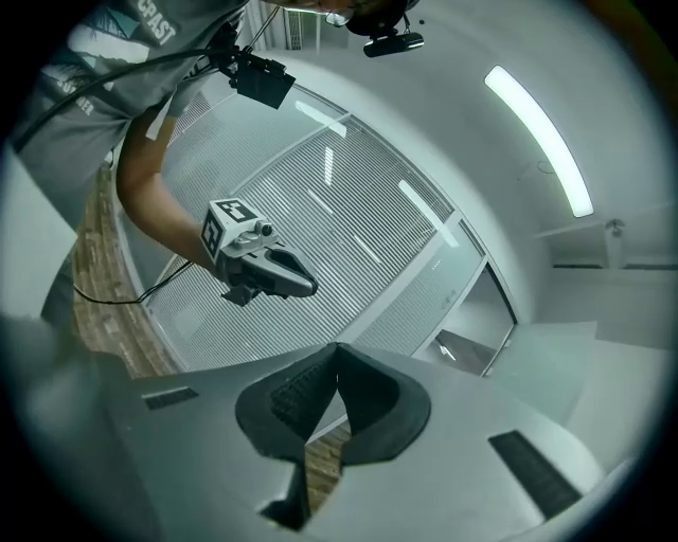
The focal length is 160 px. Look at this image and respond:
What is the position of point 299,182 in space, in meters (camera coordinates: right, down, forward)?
(-0.306, -0.640, 1.102)

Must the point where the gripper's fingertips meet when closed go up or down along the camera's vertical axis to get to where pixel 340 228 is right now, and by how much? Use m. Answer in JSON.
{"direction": "up", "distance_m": 0.335}

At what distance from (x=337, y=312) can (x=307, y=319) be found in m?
0.211

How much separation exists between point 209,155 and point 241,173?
486 millimetres

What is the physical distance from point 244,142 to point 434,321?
223.9cm

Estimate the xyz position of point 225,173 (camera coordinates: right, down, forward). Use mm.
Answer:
(-952, -786, 1045)

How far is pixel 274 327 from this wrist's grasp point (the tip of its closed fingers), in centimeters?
111.0

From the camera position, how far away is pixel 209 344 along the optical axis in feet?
3.248

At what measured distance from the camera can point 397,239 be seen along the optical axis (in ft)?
3.781

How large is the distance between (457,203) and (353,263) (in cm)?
109.9

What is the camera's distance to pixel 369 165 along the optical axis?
115.3 cm

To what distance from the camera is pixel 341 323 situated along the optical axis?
108.5 cm

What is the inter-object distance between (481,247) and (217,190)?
92.67 inches

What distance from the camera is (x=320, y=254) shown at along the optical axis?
1101 mm

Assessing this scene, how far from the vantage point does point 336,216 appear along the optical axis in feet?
3.673

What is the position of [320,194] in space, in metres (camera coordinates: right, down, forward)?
(-0.144, -0.542, 1.114)

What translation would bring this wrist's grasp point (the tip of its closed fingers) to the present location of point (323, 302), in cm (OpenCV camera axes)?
(-10.6, 18.7, 98.1)

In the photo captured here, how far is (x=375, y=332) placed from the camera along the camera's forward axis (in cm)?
110.6

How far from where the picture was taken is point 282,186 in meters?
1.089

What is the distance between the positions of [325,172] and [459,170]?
1307 mm

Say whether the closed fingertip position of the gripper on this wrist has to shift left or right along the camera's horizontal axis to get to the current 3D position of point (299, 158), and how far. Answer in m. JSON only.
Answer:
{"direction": "left", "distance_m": 0.316}

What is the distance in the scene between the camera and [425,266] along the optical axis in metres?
1.163
